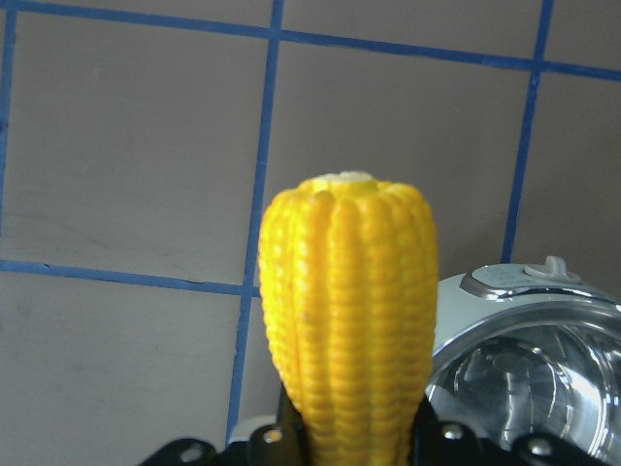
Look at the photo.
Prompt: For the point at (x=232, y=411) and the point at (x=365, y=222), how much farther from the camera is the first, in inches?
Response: 12.8

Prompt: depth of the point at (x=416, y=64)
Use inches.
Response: 16.2

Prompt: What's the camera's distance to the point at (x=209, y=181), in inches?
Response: 16.5

